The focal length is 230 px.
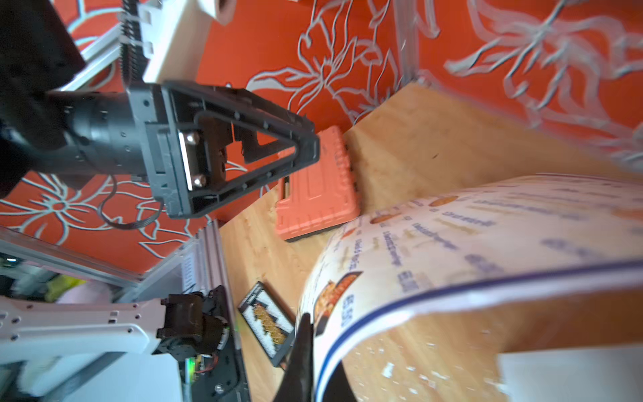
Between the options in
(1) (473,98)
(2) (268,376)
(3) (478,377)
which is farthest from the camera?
(1) (473,98)

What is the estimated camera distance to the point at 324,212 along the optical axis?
0.48 metres

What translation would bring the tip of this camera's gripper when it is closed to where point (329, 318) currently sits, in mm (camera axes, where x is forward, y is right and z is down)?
(-17, 5, -11)

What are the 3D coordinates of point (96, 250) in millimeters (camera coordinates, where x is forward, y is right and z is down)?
(586, -569, 133)

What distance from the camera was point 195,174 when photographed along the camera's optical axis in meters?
0.14

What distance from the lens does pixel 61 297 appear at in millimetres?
612

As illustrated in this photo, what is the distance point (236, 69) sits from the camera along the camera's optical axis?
0.50 metres

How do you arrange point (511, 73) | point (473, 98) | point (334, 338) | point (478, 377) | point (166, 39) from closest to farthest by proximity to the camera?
point (334, 338) → point (166, 39) → point (478, 377) → point (511, 73) → point (473, 98)

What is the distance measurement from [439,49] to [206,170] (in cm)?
65.7

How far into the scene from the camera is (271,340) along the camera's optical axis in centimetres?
41.8

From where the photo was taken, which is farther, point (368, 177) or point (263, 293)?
point (368, 177)

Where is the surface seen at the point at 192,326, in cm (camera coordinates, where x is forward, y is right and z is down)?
(37.6, -20.5, 20.4)

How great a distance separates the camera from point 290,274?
495mm

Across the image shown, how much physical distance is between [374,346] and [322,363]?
0.36 metres

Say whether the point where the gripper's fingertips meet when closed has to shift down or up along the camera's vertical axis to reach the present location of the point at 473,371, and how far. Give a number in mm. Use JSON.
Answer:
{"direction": "down", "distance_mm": 172}

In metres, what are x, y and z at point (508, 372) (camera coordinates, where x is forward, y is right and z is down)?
(0.293, 0.254, 0.214)

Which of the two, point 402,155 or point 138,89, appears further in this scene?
point 402,155

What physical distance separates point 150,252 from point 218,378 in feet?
1.36

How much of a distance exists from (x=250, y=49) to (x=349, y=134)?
12.76 inches

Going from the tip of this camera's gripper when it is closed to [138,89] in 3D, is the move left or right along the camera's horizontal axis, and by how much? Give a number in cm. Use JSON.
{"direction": "left", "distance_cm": 10.3}

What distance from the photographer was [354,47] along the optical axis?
590 millimetres

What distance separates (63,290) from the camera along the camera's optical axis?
68.5cm

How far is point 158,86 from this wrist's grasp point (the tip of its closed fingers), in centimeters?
14.9

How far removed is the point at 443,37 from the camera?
21.13 inches

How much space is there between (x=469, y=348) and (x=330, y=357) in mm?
369

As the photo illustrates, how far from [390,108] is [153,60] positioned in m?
0.63

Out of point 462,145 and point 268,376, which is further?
point 462,145
